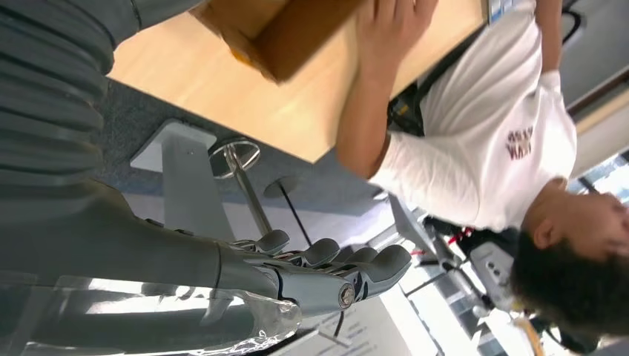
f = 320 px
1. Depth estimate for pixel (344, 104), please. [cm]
The camera is separated from pixel (344, 104) by 60.7 centimetres.
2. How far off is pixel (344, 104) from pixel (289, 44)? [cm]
Pixel (289, 44) and pixel (344, 104) sit about 33.9 centimetres from each other.
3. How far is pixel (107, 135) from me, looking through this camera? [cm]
In camera coordinates, pixel (107, 135) has a depth of 139.0 centimetres.
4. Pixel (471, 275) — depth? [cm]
From where the picture was taken, pixel (471, 275) is about 205.9 centimetres away.
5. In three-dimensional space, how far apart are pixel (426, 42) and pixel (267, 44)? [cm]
The distance from pixel (426, 42) to pixel (267, 44) is 40.2 centimetres.
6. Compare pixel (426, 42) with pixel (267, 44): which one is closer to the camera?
Of pixel (267, 44) and pixel (426, 42), the one nearer the lens is pixel (267, 44).
